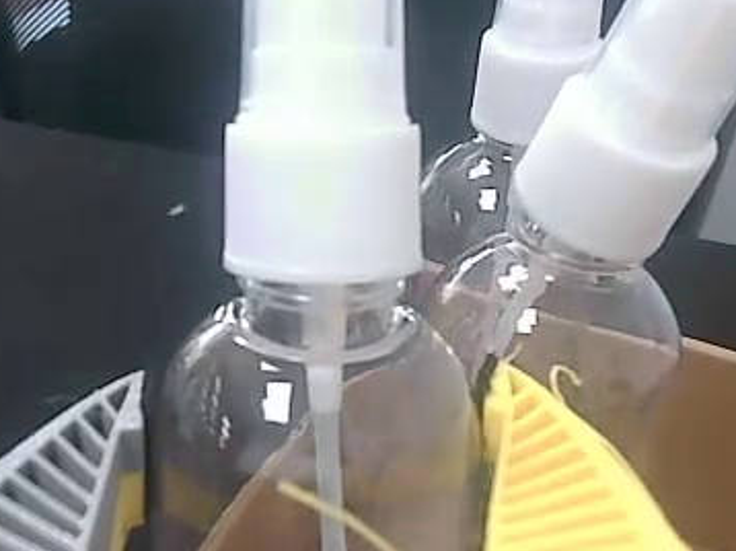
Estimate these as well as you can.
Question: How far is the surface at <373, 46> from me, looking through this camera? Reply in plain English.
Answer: The picture puts the surface at <373, 46> at a depth of 10.3 centimetres.

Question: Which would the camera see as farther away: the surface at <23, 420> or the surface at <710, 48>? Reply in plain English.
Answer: Of the surface at <23, 420> and the surface at <710, 48>, the one with the larger depth is the surface at <23, 420>.

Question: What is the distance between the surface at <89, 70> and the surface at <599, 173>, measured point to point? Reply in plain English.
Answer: The surface at <89, 70> and the surface at <599, 173> are 50.9 centimetres apart.

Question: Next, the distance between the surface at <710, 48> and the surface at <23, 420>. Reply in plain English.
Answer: Straight-line distance, the surface at <710, 48> to the surface at <23, 420>: 20.4 centimetres.

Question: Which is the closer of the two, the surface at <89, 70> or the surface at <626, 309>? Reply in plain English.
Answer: From the camera's viewpoint, the closer of the surface at <89, 70> and the surface at <626, 309> is the surface at <626, 309>.

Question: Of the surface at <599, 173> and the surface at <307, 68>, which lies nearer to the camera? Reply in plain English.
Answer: In the comparison between the surface at <599, 173> and the surface at <307, 68>, the closer to the camera is the surface at <307, 68>.

